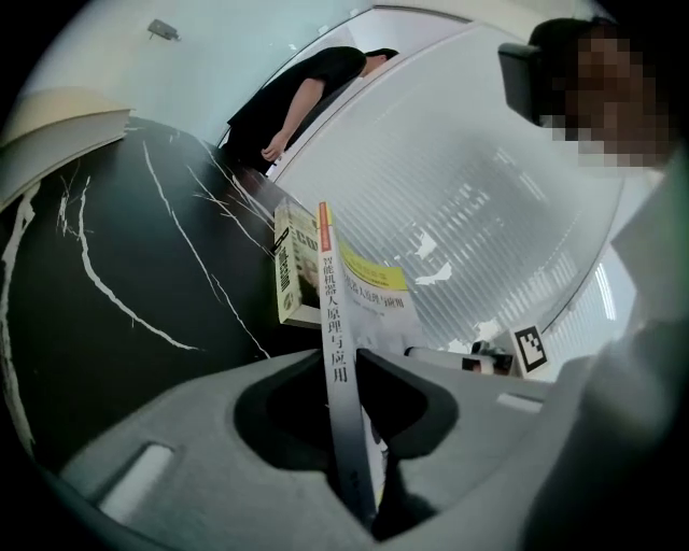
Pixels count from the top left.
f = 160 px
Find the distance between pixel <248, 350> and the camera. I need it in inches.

Somewhere near 3.9 inches.

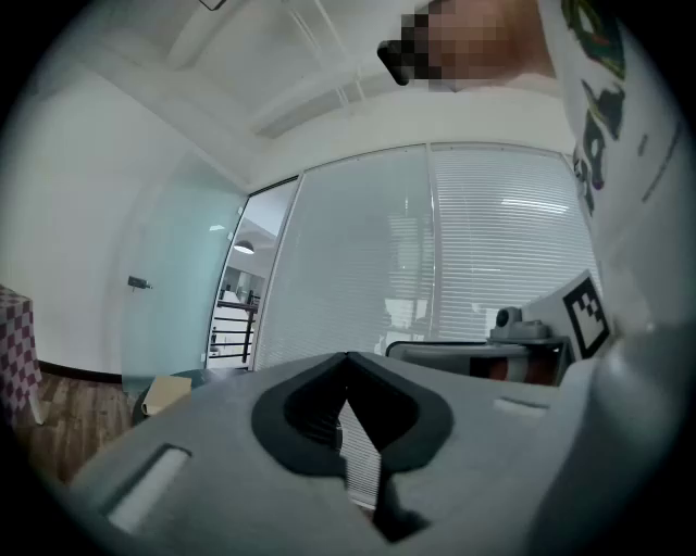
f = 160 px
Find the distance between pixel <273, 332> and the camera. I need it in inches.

Somewhere near 41.1 inches.

